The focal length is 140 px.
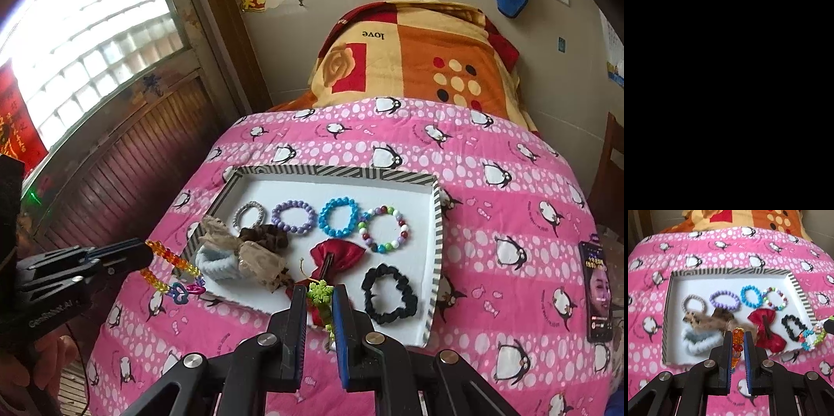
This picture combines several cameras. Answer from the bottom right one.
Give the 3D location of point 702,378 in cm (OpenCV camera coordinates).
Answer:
(-1.5, 3.4, 6.7)

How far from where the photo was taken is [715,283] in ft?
1.211

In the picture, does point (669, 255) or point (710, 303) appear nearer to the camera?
point (710, 303)

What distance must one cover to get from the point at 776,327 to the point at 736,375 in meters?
0.141

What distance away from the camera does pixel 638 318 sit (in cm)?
28.7

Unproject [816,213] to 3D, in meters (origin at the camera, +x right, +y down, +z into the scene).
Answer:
(0.540, -0.618, 0.637)

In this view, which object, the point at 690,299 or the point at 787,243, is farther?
the point at 787,243

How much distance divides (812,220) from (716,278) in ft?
2.649

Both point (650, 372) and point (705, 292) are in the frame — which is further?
point (705, 292)

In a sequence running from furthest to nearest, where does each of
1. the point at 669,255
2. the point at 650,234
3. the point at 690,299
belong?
the point at 650,234, the point at 669,255, the point at 690,299

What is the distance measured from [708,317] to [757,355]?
15.3 cm

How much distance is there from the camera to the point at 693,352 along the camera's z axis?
9.33 inches

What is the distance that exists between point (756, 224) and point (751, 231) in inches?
2.46

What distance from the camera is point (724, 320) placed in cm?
24.7

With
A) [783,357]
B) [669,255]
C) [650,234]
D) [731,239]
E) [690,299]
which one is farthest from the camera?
[650,234]

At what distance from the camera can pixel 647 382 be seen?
0.224 metres

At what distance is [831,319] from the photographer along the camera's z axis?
16.7 cm

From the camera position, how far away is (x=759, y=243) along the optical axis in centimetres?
46.2

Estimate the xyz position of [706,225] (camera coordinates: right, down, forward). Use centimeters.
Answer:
(-10.1, -33.9, 48.5)

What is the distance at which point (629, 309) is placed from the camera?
0.288m

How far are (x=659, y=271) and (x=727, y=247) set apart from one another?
0.228m

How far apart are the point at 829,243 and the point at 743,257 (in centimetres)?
90.7

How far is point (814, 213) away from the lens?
63.8 cm
